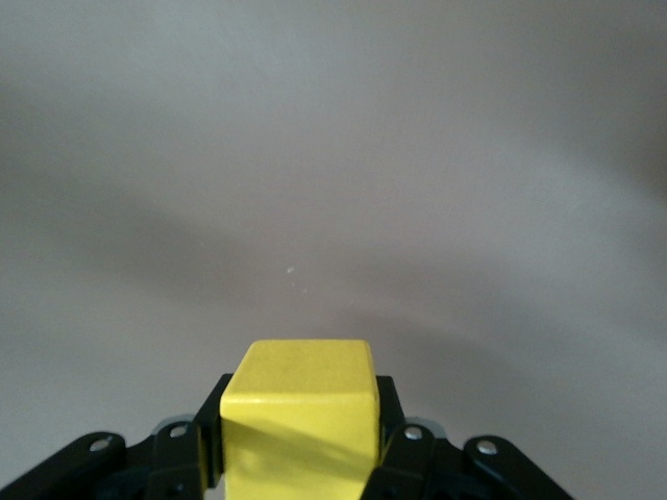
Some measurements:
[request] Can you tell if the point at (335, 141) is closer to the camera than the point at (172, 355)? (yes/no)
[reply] Yes.
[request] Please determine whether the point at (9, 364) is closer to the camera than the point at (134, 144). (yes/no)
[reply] No.
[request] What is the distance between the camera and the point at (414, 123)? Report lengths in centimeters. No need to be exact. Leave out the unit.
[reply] 29
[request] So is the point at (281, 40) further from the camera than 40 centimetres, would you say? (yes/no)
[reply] No.
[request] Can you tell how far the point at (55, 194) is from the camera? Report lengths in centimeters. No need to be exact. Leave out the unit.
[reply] 32
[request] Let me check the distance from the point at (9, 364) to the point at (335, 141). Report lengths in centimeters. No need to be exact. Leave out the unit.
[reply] 35
